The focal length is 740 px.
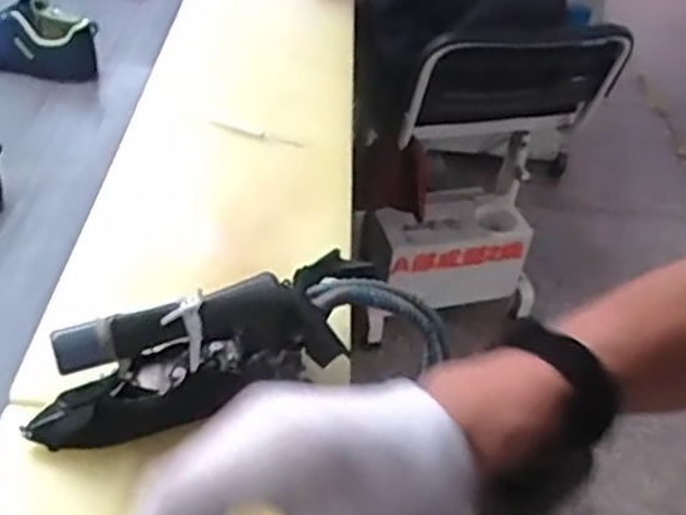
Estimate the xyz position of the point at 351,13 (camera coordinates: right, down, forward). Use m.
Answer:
(0.013, -0.381, 1.145)

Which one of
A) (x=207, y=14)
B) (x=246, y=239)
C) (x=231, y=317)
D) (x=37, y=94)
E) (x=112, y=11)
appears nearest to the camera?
(x=231, y=317)

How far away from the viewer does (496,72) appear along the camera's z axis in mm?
1247

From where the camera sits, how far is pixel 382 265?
152.2 centimetres

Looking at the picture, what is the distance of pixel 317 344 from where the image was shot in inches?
22.98

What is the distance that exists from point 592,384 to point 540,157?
196.3 centimetres

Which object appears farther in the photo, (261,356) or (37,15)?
(37,15)

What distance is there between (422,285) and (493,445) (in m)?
1.271

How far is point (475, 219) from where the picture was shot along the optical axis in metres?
1.599

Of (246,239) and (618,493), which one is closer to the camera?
(246,239)

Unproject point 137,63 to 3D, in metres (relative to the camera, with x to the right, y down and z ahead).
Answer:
(-0.310, -0.294, 1.120)

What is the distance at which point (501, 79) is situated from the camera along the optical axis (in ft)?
4.121

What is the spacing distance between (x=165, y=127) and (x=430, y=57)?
0.498 metres

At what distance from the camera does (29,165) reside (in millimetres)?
910

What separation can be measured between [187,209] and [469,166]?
150.2 cm

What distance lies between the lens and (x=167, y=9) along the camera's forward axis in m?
1.209

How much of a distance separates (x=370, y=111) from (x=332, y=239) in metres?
0.650

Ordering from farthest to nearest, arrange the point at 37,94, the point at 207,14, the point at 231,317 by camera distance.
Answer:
the point at 207,14 > the point at 37,94 > the point at 231,317

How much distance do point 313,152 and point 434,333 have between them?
1.067ft

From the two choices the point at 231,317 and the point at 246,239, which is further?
the point at 246,239

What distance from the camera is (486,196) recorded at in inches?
66.63

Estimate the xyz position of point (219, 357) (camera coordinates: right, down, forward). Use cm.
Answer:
(-9.4, 7.6, 57.1)

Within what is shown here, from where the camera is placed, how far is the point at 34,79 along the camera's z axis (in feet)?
3.440
